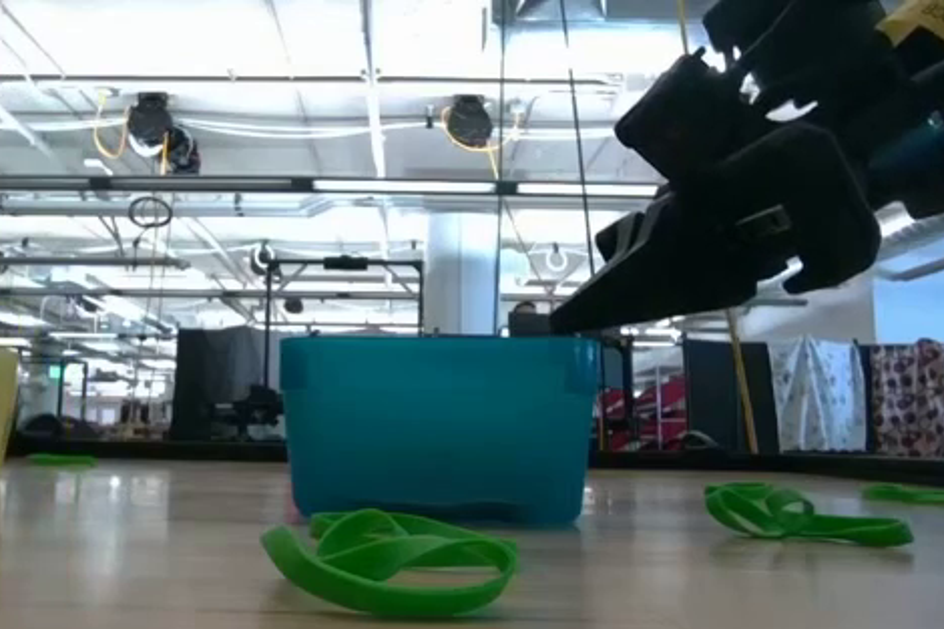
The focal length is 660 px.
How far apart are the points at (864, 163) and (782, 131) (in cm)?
10.0
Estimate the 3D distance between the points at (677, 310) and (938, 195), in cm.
15.3
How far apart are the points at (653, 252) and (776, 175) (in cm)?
7.5
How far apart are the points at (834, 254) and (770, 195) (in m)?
0.05
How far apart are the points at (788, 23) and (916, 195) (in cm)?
11.6
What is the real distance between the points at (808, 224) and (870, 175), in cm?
10.7
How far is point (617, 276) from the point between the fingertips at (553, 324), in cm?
3.8
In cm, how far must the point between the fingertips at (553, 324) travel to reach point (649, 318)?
4.5
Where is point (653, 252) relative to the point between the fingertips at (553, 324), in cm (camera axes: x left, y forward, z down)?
-4.3, -1.8, -3.3
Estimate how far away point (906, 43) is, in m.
0.32
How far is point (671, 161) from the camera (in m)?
0.34
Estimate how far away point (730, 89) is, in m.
0.29
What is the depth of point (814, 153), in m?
0.23
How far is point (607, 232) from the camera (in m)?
0.39
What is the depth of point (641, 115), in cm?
32.2
